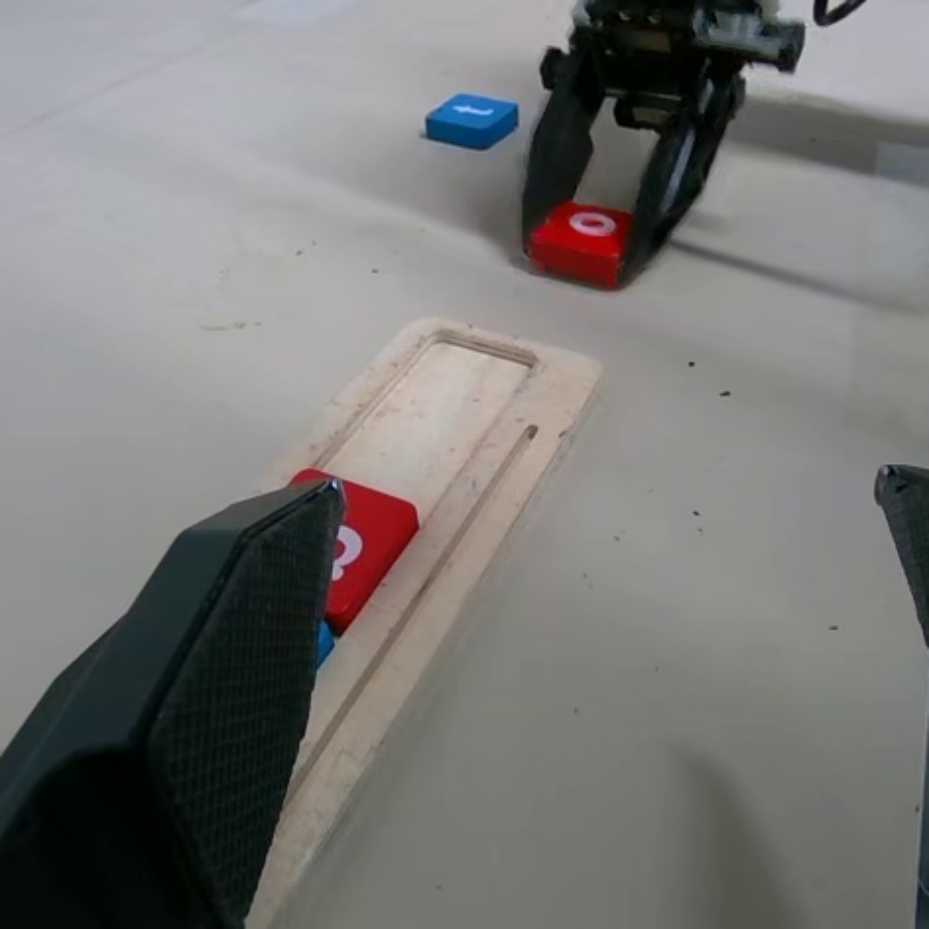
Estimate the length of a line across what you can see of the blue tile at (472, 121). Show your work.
Actual size ≈ 3.6 cm
Edge pixels: (429, 114), (514, 129)
Size in the image = √((514 − 429)² + (129 − 114)²) = 86 px
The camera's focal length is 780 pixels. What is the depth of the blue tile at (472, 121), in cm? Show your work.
Depth = focal length × actual size ÷ size in the image = 780 × 3.6 ÷ 86 = 32.7 cm
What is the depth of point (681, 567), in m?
0.172
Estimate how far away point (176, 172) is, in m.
0.297
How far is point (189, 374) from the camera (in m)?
0.213
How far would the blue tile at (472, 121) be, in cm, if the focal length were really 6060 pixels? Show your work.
Depth = focal length × actual size ÷ size in the image = 6060 × 3.6 ÷ 86 = 253.7 cm
